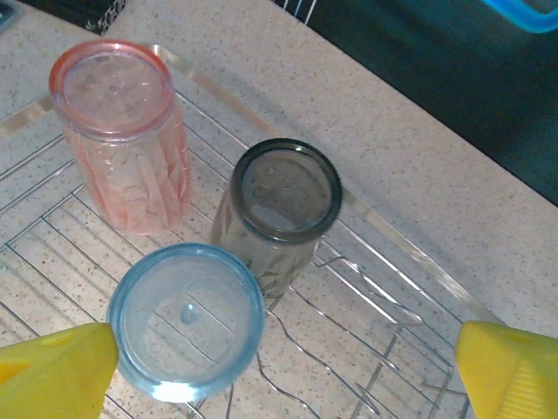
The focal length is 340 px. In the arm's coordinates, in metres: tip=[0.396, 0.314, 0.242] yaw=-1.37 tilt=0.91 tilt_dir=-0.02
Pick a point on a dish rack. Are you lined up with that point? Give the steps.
Dish rack: pixel (361, 333)
Spot straight below the gripper: (247, 349)
Offset right in the picture: about 0.141 m
Offset up in the picture: about 0.022 m
Picture right, in the arm's axes = (cos(yaw), sin(yaw)) = (cos(-1.37), sin(-1.37)) = (0.199, -0.980)
Picture up, in the arm's axes = (-sin(yaw), cos(yaw)) = (0.980, 0.199)
Move = offset right * picture right + offset up * picture up = 0.141 * (0.199, -0.980) + 0.022 * (0.980, 0.199) = (0.050, -0.134) m
New position = tip + move = (0.396, 0.314) + (0.050, -0.134) = (0.446, 0.180) m
Length of the move = sqrt(0.050^2 + (-0.134)^2) = 0.143 m
Lined up (within 0.02 m)? 0.143 >= 0.02, so no
